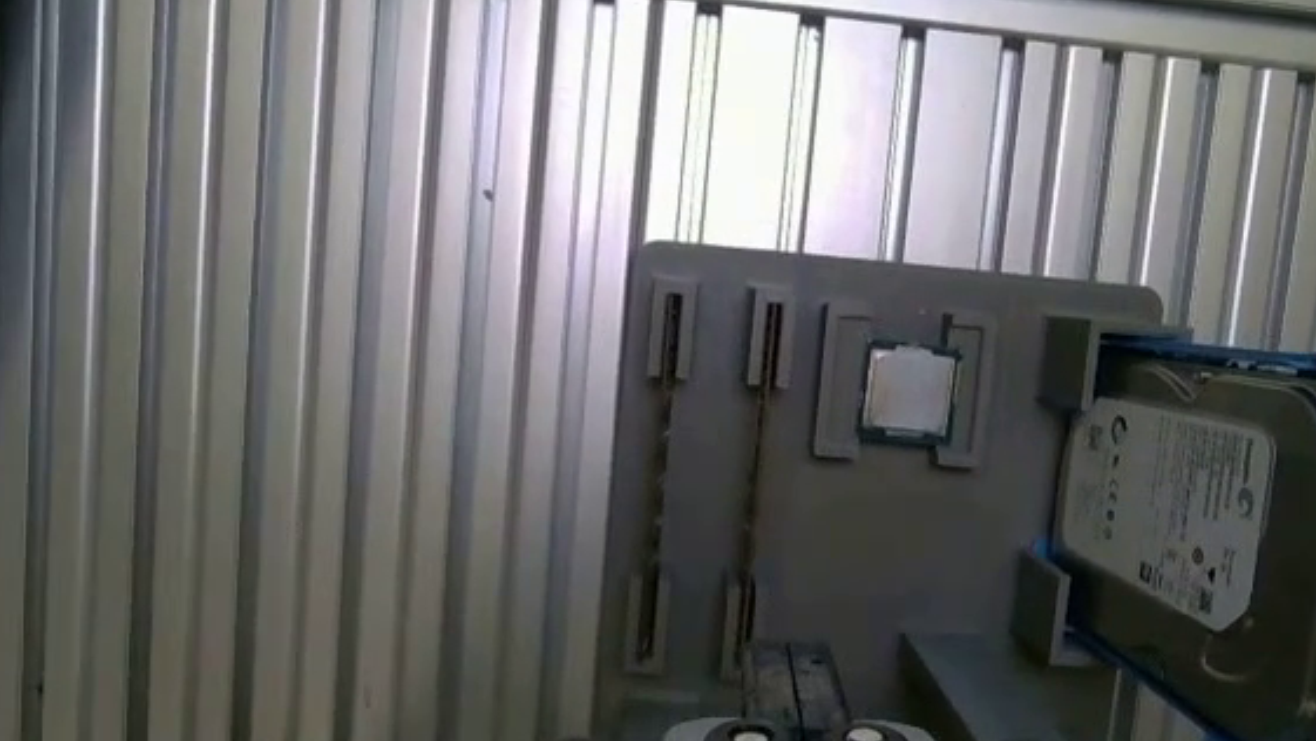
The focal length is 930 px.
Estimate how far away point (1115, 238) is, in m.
0.364
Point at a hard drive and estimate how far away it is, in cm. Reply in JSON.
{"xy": [1237, 580], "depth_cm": 25.1}
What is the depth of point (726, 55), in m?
0.350
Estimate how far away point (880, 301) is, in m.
0.352
